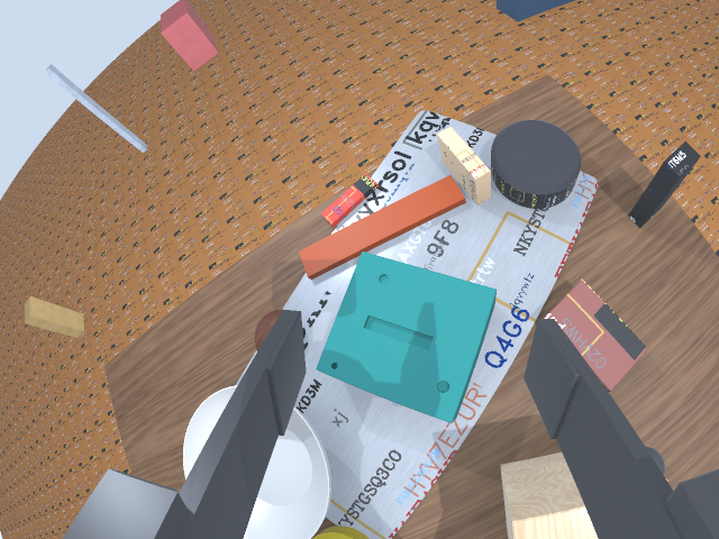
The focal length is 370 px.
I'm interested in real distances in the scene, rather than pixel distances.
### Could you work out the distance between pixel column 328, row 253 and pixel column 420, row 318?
Around 12.7 centimeters

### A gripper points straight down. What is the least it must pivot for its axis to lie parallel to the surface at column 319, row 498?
Around 44°

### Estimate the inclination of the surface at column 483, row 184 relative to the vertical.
Around 0°

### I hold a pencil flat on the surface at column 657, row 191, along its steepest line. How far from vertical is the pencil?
Around 0°

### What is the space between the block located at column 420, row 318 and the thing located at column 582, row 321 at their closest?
Around 4.1 centimeters

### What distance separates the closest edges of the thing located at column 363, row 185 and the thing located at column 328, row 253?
Around 1.1 centimeters

